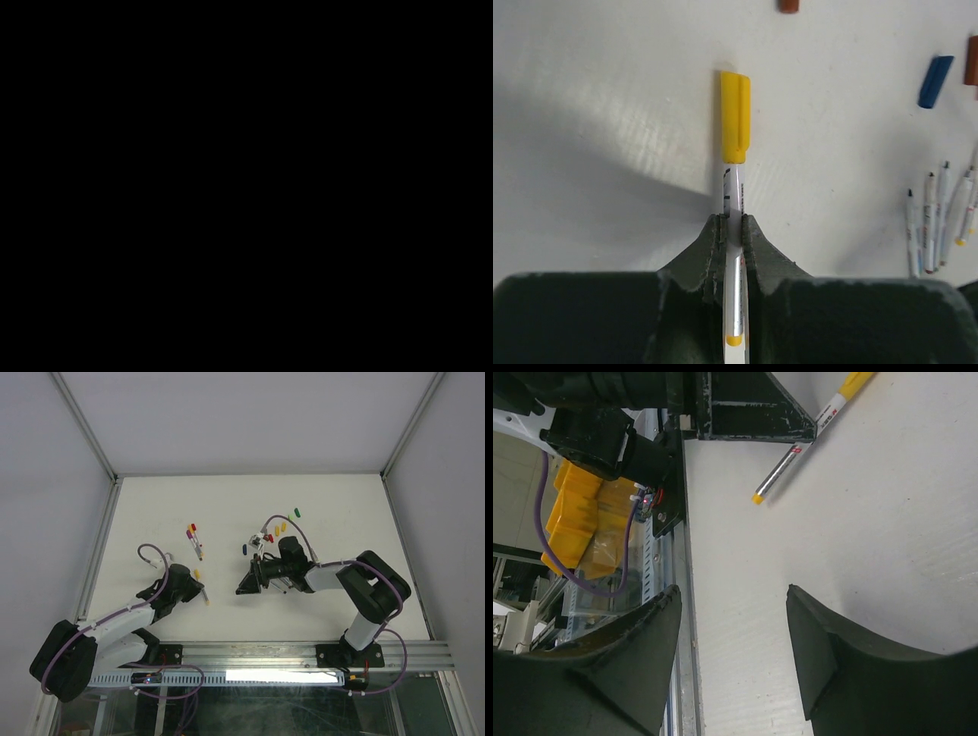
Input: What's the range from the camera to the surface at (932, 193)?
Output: approximately 290 mm
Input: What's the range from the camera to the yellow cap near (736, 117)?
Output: approximately 130 mm
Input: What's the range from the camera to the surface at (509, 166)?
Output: approximately 102 mm
